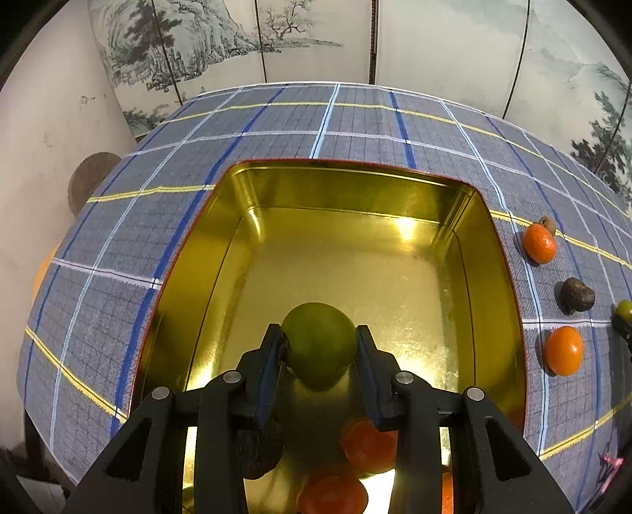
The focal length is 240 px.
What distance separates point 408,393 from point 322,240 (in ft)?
0.409

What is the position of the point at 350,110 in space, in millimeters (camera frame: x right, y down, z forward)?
(49, -228, 299)

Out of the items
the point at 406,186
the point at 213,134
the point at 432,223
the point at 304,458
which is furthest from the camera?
the point at 213,134

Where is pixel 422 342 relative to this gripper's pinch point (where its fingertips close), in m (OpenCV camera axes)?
(0.065, 0.011, 0.003)

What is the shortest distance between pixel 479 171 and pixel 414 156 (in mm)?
86

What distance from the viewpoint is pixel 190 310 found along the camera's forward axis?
127 mm

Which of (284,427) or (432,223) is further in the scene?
(432,223)

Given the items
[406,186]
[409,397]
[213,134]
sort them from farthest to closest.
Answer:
[213,134], [406,186], [409,397]

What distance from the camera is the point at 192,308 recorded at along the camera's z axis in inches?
5.07

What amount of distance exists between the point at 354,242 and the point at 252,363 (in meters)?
0.114

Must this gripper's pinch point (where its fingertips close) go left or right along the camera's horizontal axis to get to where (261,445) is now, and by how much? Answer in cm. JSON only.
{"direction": "left", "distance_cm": 2.3}

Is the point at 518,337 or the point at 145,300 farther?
the point at 145,300

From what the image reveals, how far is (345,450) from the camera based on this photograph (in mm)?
90

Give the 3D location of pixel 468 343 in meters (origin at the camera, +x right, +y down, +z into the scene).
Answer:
(0.098, 0.049, 0.129)

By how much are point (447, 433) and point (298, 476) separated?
0.087m

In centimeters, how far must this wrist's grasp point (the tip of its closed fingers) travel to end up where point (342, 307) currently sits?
2.6

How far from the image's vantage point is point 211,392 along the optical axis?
0.066 metres

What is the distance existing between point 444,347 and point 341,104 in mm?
354

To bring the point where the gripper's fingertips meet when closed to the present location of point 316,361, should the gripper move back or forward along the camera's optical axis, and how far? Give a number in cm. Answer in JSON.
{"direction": "back", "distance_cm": 3.0}

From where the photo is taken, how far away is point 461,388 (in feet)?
0.379

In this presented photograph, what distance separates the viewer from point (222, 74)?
77.8 centimetres

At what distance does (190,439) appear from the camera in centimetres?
10.3

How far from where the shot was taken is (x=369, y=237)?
0.173 meters

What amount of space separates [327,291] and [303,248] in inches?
1.43

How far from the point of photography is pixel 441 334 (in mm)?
135

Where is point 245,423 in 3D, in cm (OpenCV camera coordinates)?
(-2.2, 4.8, 6.1)

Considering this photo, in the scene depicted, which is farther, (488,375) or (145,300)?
(145,300)
